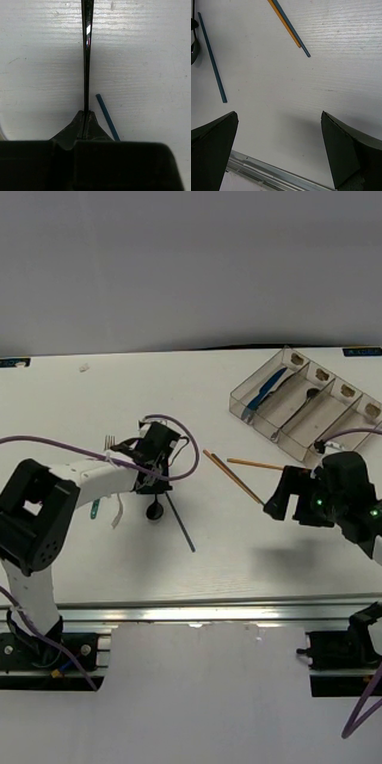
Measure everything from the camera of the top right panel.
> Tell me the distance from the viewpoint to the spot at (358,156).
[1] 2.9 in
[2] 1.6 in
1
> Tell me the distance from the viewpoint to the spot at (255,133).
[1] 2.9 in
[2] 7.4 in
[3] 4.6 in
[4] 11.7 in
4
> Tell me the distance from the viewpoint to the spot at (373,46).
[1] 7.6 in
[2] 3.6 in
1
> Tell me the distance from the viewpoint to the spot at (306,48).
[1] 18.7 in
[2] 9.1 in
2
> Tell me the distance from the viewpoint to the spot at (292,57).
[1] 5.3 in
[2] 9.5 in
2
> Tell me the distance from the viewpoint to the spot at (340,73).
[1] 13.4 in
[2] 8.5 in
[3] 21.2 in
2
